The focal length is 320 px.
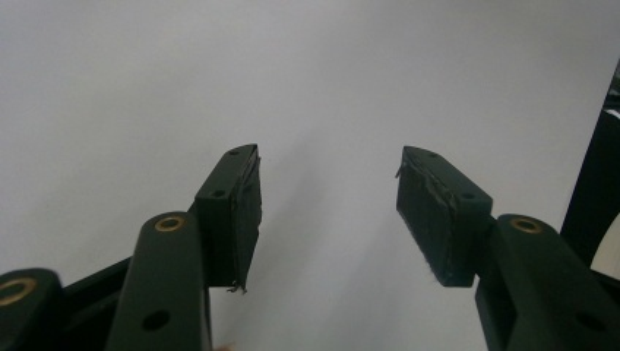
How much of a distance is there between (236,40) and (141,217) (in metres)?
0.107

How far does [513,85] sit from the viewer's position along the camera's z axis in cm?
20.8

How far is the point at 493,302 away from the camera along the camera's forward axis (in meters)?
0.069

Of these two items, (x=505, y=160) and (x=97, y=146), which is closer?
(x=97, y=146)

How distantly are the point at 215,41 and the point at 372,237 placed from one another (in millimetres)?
133

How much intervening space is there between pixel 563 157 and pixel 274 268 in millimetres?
190

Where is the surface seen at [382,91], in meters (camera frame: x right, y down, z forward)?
(0.043, -0.048, 0.184)

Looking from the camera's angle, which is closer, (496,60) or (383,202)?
(383,202)

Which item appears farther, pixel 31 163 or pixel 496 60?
pixel 496 60

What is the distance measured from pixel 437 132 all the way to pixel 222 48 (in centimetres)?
12.9

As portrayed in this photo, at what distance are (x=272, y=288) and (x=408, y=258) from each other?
66mm

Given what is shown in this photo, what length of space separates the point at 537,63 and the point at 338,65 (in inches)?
5.86

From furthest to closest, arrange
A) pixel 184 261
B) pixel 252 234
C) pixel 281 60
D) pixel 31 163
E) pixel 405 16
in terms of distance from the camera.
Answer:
pixel 405 16 > pixel 281 60 > pixel 31 163 > pixel 252 234 > pixel 184 261

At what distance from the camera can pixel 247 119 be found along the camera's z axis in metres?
0.160

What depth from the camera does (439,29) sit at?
21.2cm

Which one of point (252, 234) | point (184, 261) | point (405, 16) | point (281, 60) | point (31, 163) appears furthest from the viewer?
point (405, 16)

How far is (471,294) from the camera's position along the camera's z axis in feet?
0.498

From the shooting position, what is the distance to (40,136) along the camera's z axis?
0.137m

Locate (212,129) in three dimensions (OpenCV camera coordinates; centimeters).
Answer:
(-4.7, -2.2, 15.5)

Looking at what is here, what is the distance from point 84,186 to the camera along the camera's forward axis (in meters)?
0.134

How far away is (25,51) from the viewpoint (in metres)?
0.149

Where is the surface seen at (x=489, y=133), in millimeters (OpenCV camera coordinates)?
(109, -25, 189)

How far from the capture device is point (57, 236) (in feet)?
0.412
